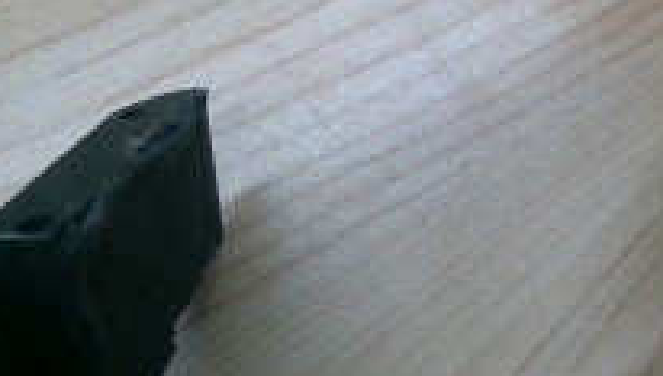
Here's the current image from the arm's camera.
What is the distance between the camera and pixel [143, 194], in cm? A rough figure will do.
8 cm
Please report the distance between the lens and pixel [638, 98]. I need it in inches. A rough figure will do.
4 in
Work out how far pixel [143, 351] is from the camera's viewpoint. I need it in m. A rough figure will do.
0.08 m
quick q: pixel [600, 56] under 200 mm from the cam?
Yes
